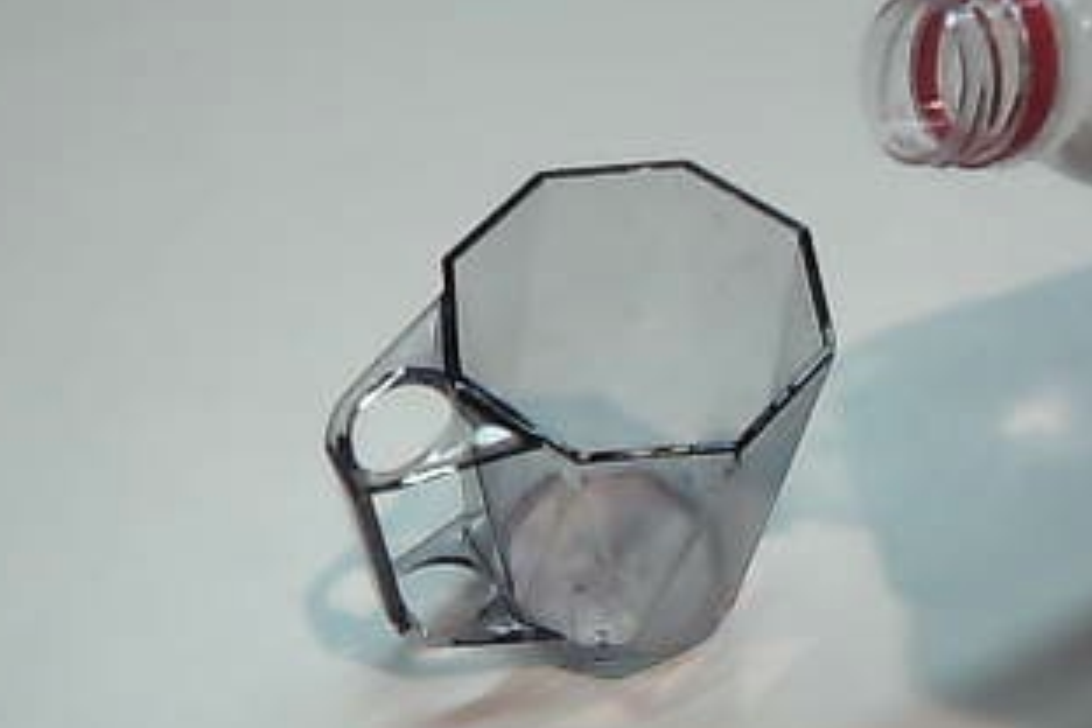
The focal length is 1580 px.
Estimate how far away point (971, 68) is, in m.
0.27
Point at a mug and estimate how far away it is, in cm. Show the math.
Pixel: (628, 334)
Edges: (476, 642), (678, 161)
Apparent size = sqrt((678 - 476)^2 + (642 - 161)^2) = 522 px
Real size: about 12.5 cm
Depth = focal length * real size / apparent size = 1580 * 12.5 / 522 = 37.8 cm
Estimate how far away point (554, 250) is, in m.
0.35
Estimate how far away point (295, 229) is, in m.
0.47
